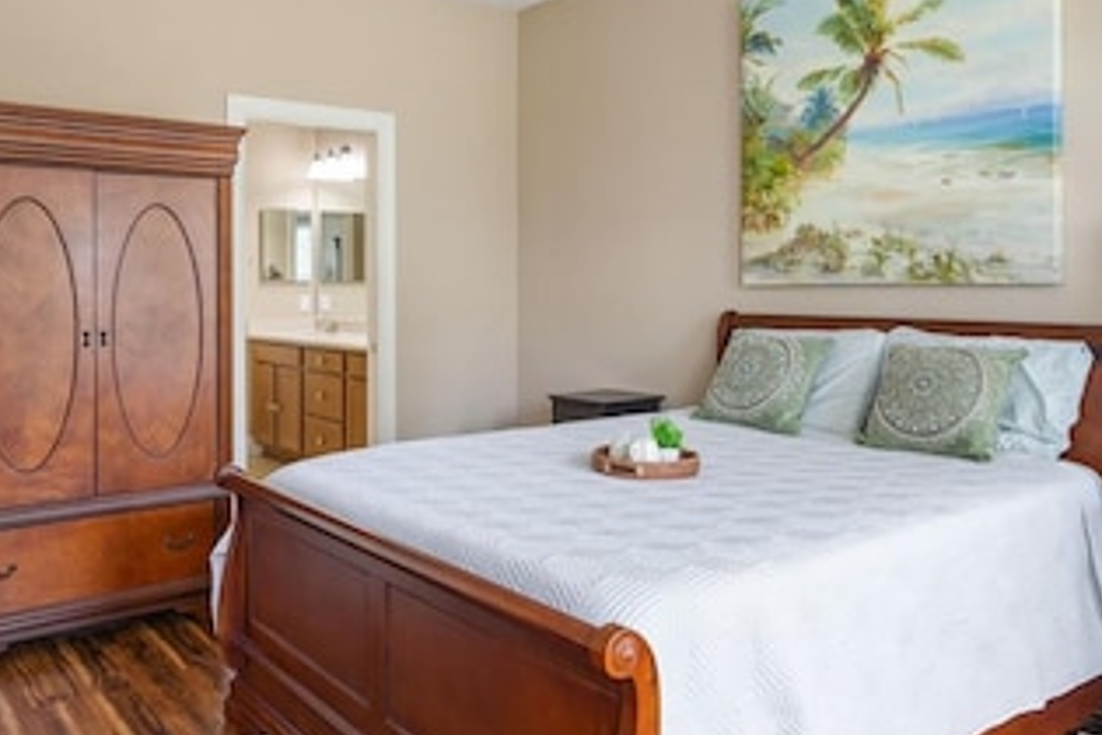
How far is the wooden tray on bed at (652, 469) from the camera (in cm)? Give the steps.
Endpoints: (590, 462), (701, 467)
Real size ~ 29.7 cm
Size in pixels = sqrt((701 - 590)**2 + (467 - 462)**2) = 111 px
Focal length ~ 960 px
Distance = focal length * real size / size in pixels = 960 * 29.7 / 111 = 256.9 cm
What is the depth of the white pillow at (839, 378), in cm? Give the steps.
Endpoints: (857, 328), (829, 438)
Real size ~ 39.0 cm
Size in pixels = sqrt((857 - 829)**2 + (438 - 328)**2) = 114 px
Distance = focal length * real size / size in pixels = 960 * 39.0 / 114 = 328.4 cm
